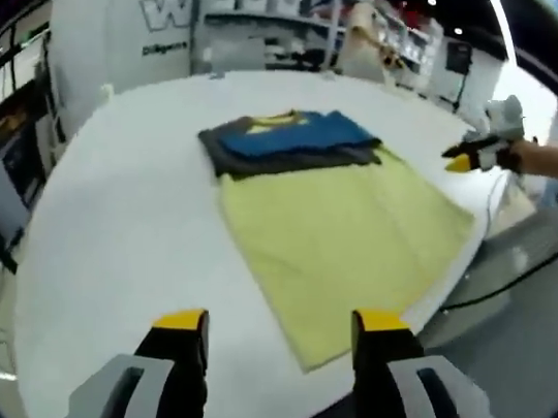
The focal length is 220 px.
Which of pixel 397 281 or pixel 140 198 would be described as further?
pixel 140 198

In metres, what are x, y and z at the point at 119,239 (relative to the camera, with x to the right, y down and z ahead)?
(-0.179, 0.033, 0.197)

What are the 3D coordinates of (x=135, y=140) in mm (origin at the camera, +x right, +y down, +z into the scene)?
(-286, -139, 359)

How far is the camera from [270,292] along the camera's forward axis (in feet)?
0.59

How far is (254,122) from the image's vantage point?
1.403 feet

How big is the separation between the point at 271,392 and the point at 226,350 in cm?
4.8

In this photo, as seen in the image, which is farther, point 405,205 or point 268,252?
point 405,205

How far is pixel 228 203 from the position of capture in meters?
0.25

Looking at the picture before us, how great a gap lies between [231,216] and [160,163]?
0.17 meters

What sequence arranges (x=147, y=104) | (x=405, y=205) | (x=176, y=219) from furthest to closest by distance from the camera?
1. (x=147, y=104)
2. (x=405, y=205)
3. (x=176, y=219)

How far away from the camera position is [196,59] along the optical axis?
182.9cm

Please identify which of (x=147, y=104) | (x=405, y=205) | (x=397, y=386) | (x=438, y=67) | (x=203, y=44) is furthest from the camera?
(x=438, y=67)

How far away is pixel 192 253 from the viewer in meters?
0.20

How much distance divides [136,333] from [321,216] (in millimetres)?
227

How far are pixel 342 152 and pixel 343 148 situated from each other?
13mm

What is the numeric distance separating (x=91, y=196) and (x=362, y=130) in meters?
0.51

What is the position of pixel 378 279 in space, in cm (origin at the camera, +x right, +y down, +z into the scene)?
(10.0, 7.0, 19.6)

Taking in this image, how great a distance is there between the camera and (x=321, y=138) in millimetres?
382

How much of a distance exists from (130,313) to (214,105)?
1.685 ft

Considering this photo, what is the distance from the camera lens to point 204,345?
0.08 meters

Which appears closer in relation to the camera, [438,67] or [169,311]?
[169,311]

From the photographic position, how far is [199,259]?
0.644 feet

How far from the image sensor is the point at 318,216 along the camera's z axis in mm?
251
